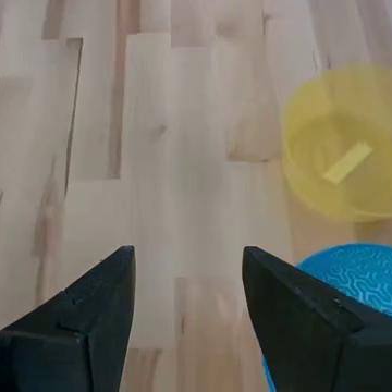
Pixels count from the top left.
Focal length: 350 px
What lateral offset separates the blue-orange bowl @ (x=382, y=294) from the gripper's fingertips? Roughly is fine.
Roughly 11 centimeters right.
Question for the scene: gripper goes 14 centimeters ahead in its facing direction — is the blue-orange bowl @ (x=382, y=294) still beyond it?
nope
